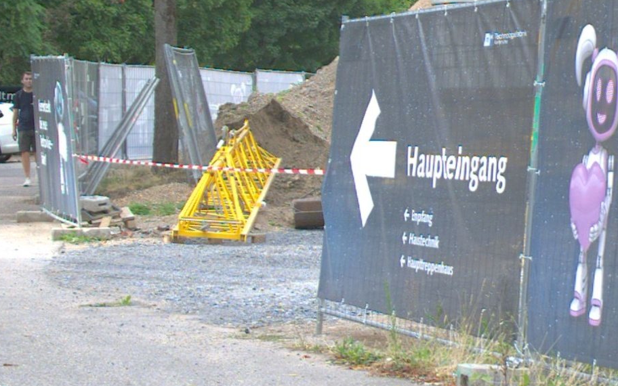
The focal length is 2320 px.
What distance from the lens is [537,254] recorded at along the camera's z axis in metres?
11.4

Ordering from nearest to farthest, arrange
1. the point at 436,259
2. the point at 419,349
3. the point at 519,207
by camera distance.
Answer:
the point at 519,207
the point at 436,259
the point at 419,349

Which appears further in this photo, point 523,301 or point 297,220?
point 297,220

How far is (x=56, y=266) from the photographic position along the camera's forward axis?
21277mm

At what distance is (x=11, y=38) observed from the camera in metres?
64.3

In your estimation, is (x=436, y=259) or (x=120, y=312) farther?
(x=120, y=312)

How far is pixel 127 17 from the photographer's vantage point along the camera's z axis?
3118 inches

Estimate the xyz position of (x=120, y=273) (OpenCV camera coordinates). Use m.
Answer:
(-1.68, 0.72, 20.82)

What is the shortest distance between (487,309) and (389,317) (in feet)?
5.46

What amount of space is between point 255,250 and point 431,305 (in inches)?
418

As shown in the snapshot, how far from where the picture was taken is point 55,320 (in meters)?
16.5

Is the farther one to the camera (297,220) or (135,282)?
(297,220)

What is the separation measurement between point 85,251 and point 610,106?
13.3 meters

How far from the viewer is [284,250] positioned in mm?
23281

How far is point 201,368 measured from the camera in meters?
13.3

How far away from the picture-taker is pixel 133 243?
79.5 ft

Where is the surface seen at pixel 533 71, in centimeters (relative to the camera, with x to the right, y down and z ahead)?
(113, -61, 1165)

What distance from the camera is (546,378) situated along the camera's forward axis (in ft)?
36.2

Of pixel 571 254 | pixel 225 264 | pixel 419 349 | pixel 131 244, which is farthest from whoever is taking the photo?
pixel 131 244

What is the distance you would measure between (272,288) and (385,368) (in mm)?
7101

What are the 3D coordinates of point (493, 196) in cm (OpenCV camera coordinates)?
(97, 2, 1213)

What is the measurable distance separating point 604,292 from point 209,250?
12884 millimetres

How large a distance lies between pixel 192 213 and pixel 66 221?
1.51 m
